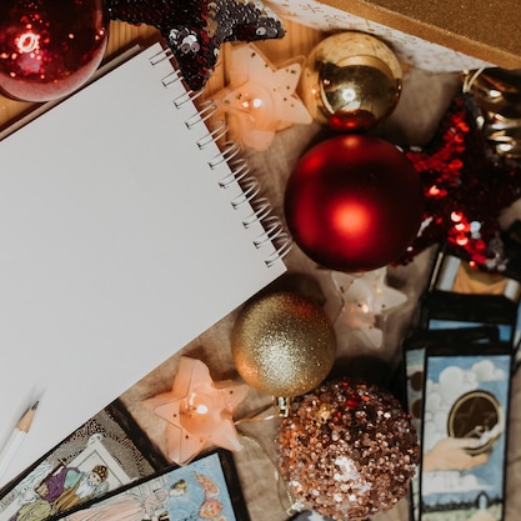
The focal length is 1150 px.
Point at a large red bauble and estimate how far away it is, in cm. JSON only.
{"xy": [354, 203], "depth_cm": 57.6}
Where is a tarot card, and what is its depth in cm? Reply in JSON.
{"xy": [467, 312], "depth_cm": 64.7}
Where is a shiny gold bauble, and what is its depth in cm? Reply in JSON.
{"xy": [282, 345], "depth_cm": 58.2}
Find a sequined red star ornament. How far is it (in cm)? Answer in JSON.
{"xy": [467, 188], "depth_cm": 61.8}
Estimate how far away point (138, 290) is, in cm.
58.8
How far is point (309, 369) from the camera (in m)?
0.59
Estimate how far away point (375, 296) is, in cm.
62.6
